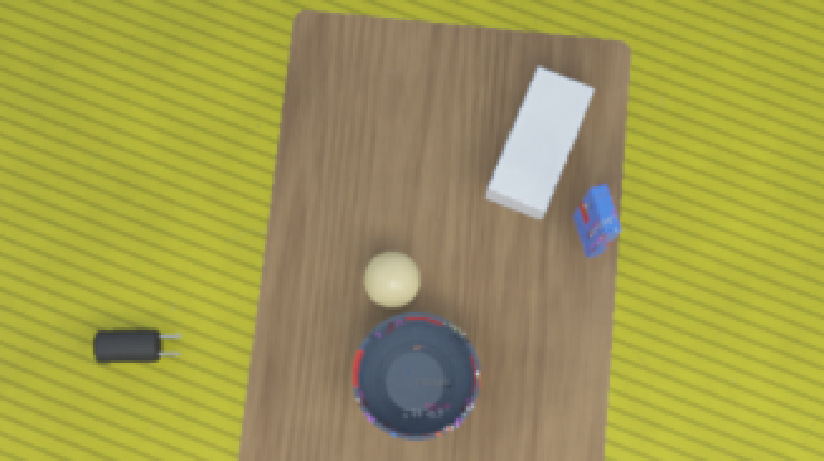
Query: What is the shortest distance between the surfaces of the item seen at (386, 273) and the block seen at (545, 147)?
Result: Approx. 75 mm.
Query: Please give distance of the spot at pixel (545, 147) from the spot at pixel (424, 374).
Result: Approx. 185 mm.
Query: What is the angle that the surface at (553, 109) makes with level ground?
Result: Approx. 0°.
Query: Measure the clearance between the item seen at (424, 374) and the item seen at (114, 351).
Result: Approx. 127 mm.
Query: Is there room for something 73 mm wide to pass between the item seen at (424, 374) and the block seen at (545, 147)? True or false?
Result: True.
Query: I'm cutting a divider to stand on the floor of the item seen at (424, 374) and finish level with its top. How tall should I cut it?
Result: Approx. 35 mm.
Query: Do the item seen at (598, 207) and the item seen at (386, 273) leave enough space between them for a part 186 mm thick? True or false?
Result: False.
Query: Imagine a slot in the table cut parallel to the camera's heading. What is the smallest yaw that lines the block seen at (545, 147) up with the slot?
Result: Approx. 18°.
